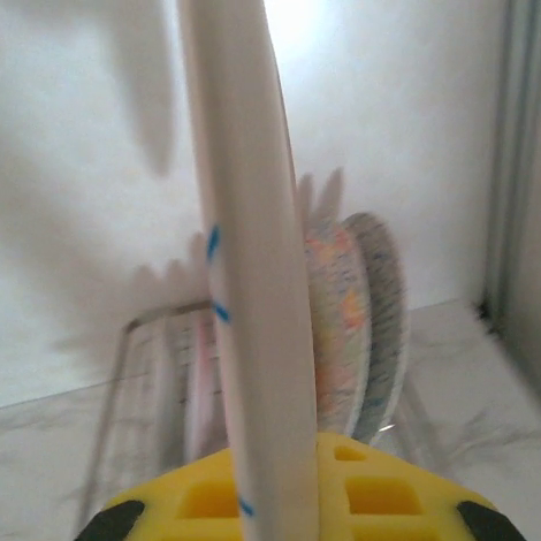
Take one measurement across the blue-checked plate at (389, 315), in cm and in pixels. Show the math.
Real size ≈ 18.3 cm
Edge pixels: (373, 216), (382, 426)
Apparent size = √((382 − 373)² + (426 − 216)²) = 210 px
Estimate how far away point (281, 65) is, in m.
0.43
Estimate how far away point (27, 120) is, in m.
0.42
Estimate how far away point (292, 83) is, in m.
0.44
